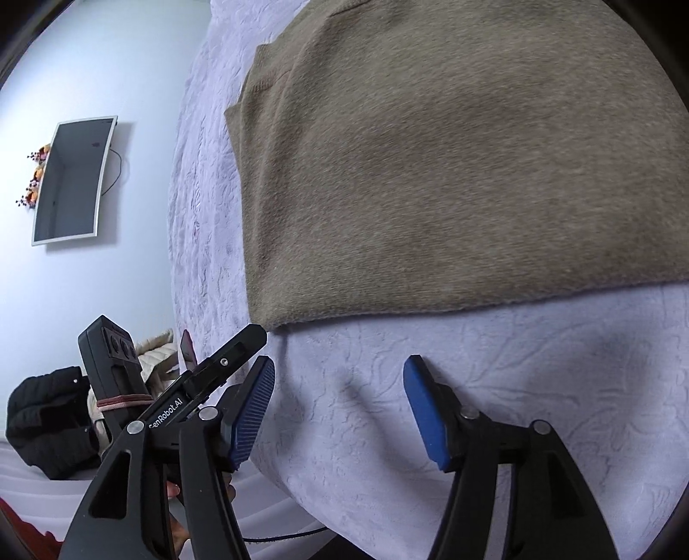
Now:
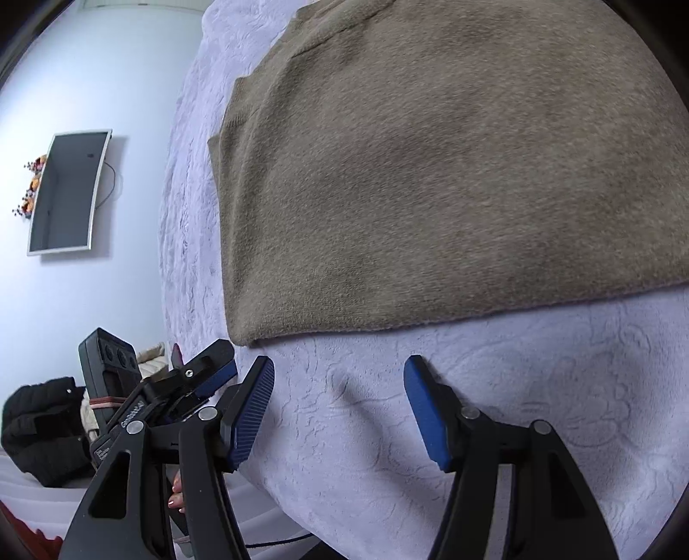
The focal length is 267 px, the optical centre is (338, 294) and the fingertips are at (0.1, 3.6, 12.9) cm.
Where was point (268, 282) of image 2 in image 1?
[303, 257]
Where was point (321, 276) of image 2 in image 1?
[378, 247]
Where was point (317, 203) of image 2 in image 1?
[369, 165]
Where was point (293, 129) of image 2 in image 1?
[335, 87]
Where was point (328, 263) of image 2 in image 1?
[387, 232]
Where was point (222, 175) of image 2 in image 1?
[244, 143]
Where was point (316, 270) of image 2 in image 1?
[371, 240]
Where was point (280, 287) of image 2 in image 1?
[322, 261]
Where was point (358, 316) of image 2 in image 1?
[426, 295]
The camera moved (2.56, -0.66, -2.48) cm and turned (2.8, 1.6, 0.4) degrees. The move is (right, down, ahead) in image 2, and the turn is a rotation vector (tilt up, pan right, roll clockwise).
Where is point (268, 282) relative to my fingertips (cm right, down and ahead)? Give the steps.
Match in image 1: (303, 257)
Lens distortion: too large to triangulate
Depth ≈ 19.7 cm
Right of the camera = (x - centre x) × depth / focal length = (268 - 338) × 19.7 / 267 = -5.2 cm
Down from the camera = (y - centre y) × depth / focal length = (282 - 294) × 19.7 / 267 = -0.9 cm
Offset = (right, down, depth) - fingertips = (-5.2, -0.9, 19.7) - (0.1, 3.6, 12.9) = (-5.3, -4.5, 6.8) cm
Between the fingers? no
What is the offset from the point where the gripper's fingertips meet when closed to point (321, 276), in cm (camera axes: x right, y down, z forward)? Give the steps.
Match in image 1: (378, 247)
Lens distortion: small
With the camera's turn undone = (378, 247) rotated by (-2.8, -1.6, -0.4) degrees = (370, 260)
Shift in x = 370 - 321 = 49 px
Pixels from centre = 370 - 338 = 32 px
Depth = (focal length × move right - pixels from centre × move ahead) / shift = (267 × 2.56 - 32 × (-2.48)) / 49 = (683.52 - (-79.36)) / 49 = 762.88 / 49 = 15.6 cm
Right of the camera = (x - centre x) × depth / focal length = (321 - 338) × 15.6 / 267 = -1.0 cm
Down from the camera = (y - centre y) × depth / focal length = (276 - 294) × 15.6 / 267 = -1.1 cm
Offset = (right, down, depth) - fingertips = (-1.0, -1.1, 15.6) - (0.1, 3.6, 12.9) = (-1.1, -4.7, 2.7) cm
Between the fingers? no
